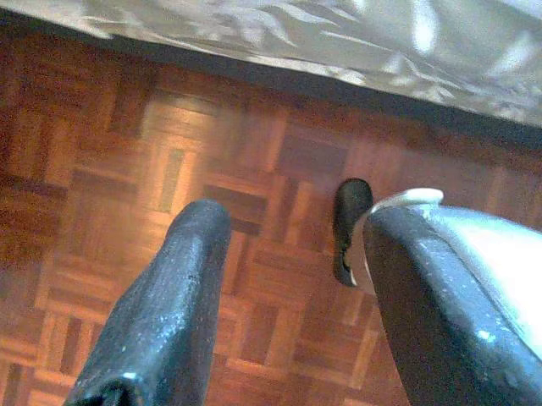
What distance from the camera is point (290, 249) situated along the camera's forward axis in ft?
2.22

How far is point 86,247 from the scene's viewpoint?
68.5 cm

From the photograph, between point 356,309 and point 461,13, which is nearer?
point 461,13

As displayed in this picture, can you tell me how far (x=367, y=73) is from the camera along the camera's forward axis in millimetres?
385

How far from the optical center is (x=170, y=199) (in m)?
0.67

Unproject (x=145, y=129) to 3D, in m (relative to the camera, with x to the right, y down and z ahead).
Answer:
(-0.246, -0.142, 0.663)

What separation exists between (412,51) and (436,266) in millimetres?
323

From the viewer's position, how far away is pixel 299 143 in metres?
0.67

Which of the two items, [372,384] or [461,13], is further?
[372,384]

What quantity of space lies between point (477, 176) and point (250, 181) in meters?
0.45

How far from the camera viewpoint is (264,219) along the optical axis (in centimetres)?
67.4

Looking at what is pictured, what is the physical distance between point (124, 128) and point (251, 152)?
254 mm

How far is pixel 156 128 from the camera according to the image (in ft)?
2.17

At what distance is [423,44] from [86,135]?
2.015 feet

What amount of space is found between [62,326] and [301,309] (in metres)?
0.50

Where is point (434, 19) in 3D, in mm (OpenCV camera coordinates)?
(134, -151, 278)

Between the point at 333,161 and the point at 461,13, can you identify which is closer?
the point at 461,13

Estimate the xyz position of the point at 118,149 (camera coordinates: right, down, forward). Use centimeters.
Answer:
(-29.9, -10.4, 66.7)

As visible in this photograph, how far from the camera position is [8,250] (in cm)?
68.7

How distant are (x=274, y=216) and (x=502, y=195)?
0.45 meters

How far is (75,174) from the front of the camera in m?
0.67
